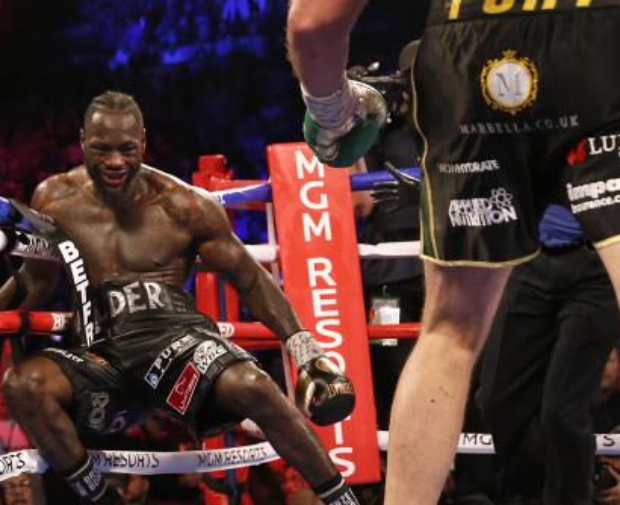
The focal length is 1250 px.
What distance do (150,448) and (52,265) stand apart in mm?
1781

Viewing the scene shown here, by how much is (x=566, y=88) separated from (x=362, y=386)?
171cm

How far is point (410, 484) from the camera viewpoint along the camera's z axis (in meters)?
1.34

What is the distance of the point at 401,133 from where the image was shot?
138 inches

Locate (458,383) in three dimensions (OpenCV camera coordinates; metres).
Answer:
(0.16, 0.14, 1.34)

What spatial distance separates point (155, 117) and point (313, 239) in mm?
5330

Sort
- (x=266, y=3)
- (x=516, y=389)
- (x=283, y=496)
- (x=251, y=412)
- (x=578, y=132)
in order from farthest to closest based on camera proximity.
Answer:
(x=266, y=3), (x=283, y=496), (x=516, y=389), (x=251, y=412), (x=578, y=132)

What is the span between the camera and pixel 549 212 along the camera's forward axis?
2.46 metres

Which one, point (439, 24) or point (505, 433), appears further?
point (505, 433)

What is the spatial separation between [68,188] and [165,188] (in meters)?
0.19

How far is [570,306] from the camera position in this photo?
2389mm

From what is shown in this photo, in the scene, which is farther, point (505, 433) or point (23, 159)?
point (23, 159)

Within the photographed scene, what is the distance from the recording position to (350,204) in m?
2.90

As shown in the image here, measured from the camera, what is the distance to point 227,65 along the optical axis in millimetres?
7850

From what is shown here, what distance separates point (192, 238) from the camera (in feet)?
7.69

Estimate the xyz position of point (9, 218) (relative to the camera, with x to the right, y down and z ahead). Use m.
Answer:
(-0.52, -0.06, 2.16)

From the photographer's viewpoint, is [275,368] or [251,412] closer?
[251,412]

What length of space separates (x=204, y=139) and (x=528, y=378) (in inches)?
213

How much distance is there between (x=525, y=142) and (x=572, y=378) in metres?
1.17

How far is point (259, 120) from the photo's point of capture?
7.59m

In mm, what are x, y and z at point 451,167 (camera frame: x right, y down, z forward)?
(145, -87, 1286)

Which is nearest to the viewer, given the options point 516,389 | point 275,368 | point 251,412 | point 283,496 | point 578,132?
point 578,132

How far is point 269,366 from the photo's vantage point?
6.02m
